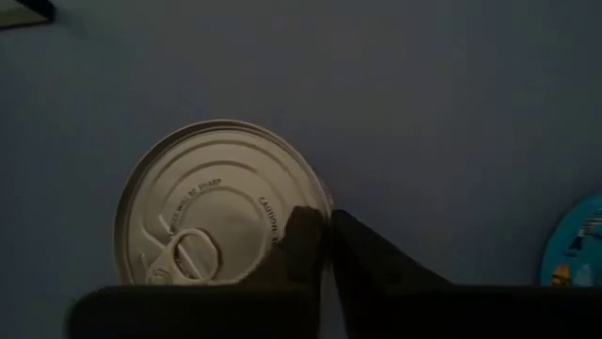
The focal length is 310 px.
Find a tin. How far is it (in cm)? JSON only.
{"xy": [220, 182], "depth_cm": 11.2}
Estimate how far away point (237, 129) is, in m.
0.113
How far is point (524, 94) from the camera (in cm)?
12.6
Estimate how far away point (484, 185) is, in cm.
12.6
